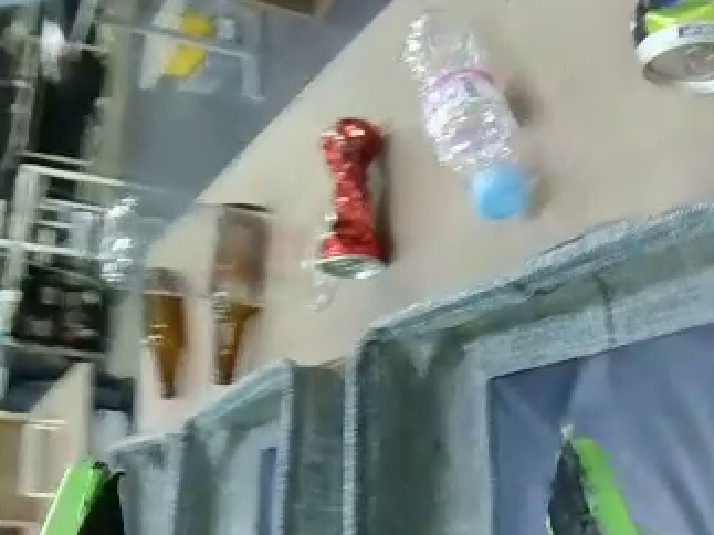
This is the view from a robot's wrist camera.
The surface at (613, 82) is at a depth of 44.2 centimeters.
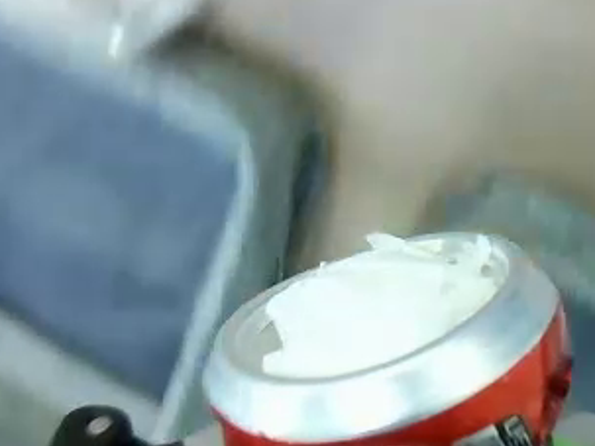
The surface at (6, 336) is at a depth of 40.1 centimeters.
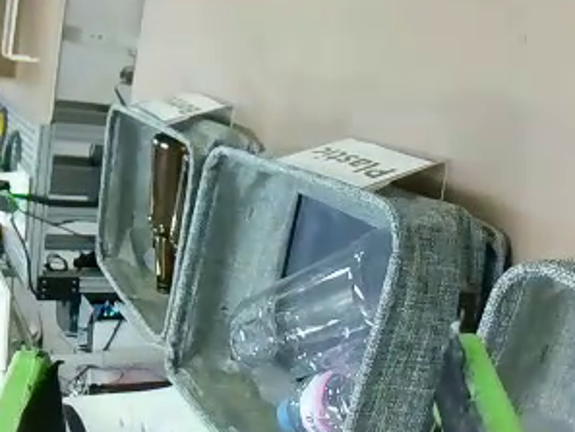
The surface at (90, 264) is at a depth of 255.9 centimeters.
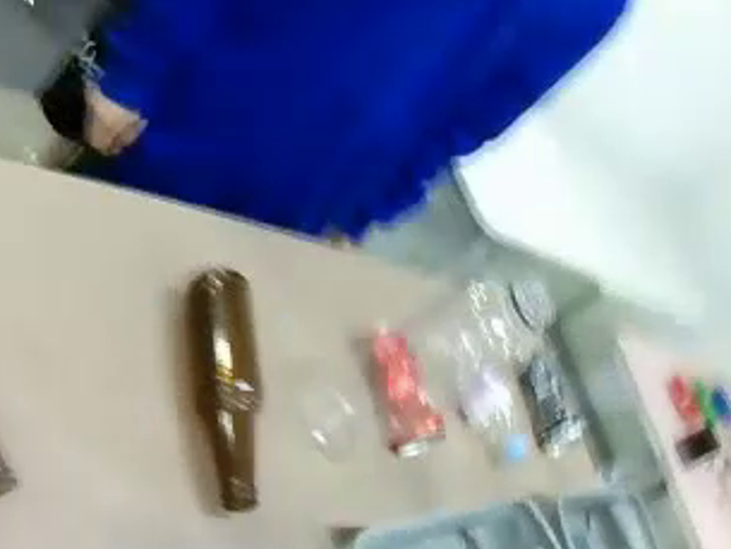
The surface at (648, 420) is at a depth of 193.1 centimeters.
